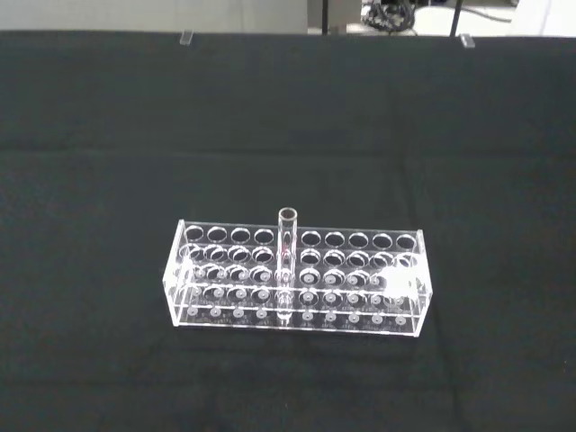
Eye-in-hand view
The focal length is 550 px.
camera-to-test tube distance (centimeters): 51
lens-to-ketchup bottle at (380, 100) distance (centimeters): No ketchup bottle in view
rack (x, y): (360, 310)
